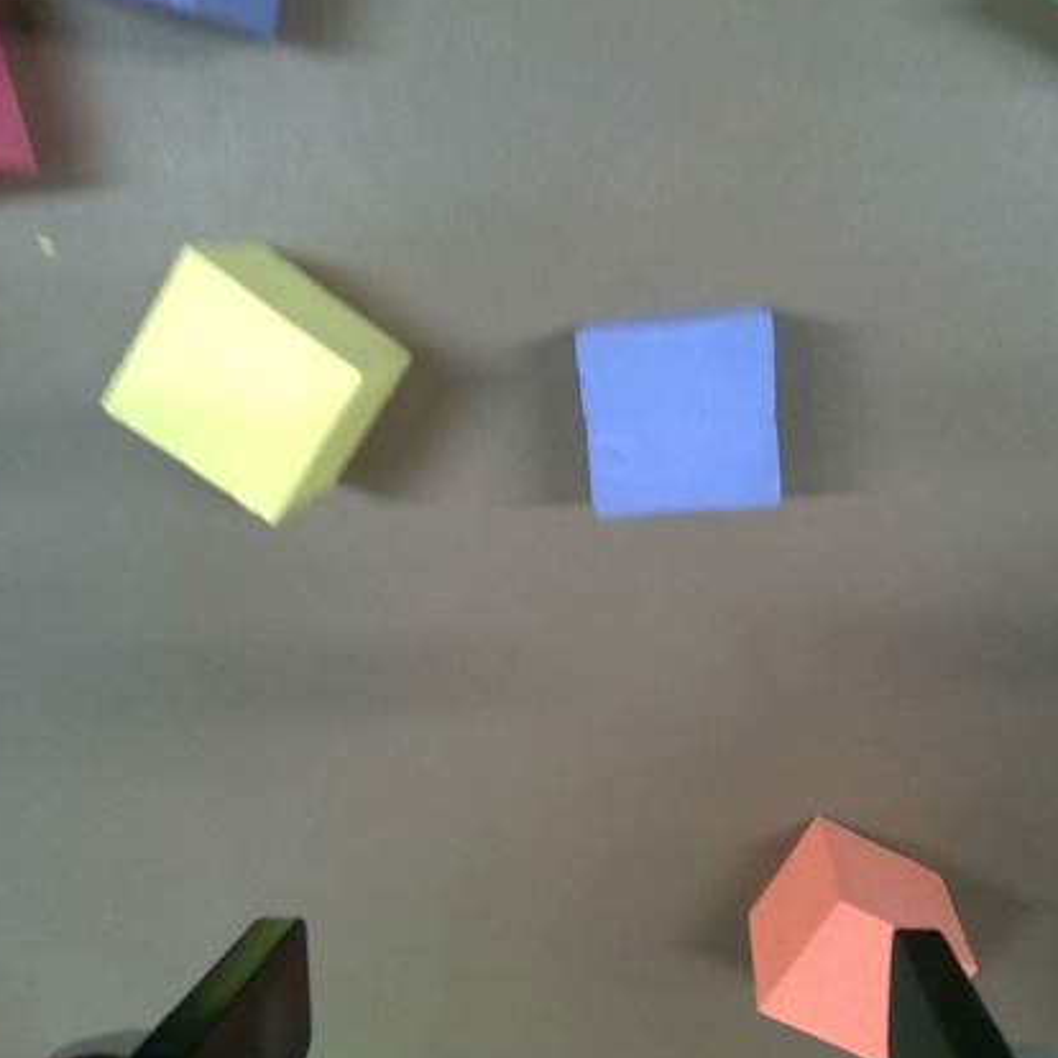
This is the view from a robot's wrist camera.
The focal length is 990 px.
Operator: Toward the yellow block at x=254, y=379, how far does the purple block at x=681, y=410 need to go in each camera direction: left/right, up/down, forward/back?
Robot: Left 132 mm, then up 10 mm, then forward 1 mm.
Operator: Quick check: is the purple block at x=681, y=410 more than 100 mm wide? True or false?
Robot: False.
